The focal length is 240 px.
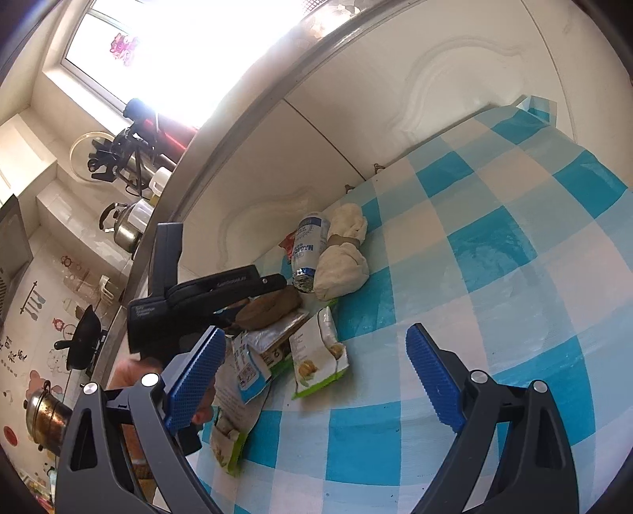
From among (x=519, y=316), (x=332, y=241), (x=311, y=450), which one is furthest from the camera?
(x=332, y=241)

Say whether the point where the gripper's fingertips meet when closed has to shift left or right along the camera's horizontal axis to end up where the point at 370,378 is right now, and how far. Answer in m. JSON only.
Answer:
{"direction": "right", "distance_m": 0.035}

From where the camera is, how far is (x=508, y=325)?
0.103 meters

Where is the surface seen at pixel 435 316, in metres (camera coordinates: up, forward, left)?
(-0.036, 0.146, -0.077)

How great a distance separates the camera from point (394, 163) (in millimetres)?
294

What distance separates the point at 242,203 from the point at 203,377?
1.082 ft

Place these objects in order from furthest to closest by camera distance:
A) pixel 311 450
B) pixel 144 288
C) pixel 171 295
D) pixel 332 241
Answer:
1. pixel 144 288
2. pixel 332 241
3. pixel 171 295
4. pixel 311 450

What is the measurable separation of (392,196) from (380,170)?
7.6 centimetres

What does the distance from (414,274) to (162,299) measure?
0.643 ft

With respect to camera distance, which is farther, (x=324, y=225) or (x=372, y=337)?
(x=324, y=225)

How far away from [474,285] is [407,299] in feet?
0.170

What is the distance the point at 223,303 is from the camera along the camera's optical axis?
18.7 cm

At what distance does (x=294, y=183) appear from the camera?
34.5 cm

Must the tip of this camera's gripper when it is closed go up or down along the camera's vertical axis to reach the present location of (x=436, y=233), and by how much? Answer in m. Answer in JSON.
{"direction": "up", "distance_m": 0.060}

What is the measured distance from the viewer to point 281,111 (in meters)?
0.266

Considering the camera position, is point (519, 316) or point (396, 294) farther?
point (396, 294)

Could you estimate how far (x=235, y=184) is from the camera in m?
0.346

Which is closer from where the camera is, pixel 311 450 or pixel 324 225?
pixel 311 450

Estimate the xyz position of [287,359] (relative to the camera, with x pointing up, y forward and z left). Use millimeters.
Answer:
(-93, 219, 30)

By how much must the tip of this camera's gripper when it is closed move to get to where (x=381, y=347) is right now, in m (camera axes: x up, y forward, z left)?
(-0.024, 0.033, -0.043)

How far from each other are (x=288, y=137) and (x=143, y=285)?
1.857 ft

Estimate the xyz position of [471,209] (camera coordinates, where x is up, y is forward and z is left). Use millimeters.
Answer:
(44, 168, -125)

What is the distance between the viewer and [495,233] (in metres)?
0.141

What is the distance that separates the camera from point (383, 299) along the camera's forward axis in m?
0.187

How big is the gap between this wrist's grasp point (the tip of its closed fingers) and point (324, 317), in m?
0.073

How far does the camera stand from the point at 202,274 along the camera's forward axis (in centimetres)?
50.9

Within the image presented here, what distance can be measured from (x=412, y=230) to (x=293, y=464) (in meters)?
0.223
